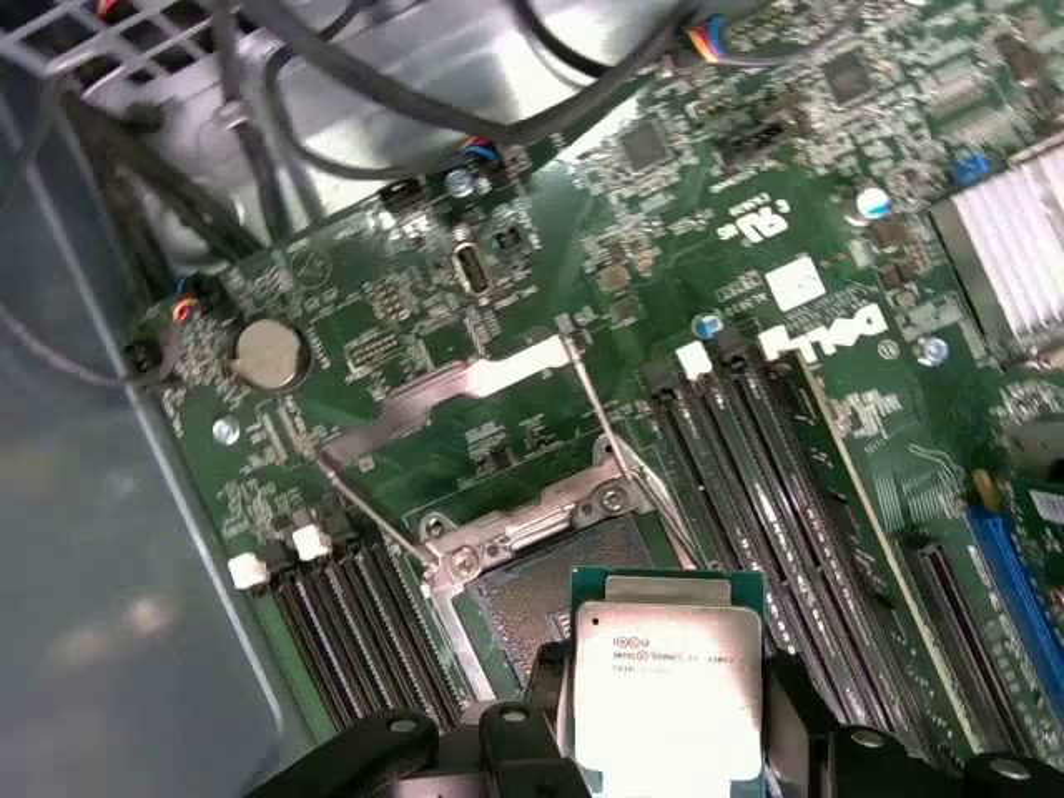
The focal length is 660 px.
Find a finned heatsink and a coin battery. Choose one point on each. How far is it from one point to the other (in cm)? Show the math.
Finned heatsink: pixel (1014, 251), depth ~ 16.9 cm
Coin battery: pixel (265, 354), depth ~ 19.0 cm
Offset across the image ~ 20.4 cm
Depth offset = 19.0 - 16.9 = 2.1 cm
Straight-line distance = sqrt(offset across the image**2 + depth offset**2) = sqrt(20.4**2 + 2.1**2) = 20.5 cm
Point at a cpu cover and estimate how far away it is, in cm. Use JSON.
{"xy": [474, 378], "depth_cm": 19.0}
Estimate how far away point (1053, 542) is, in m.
0.157
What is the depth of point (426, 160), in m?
0.203
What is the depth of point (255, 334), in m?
0.189
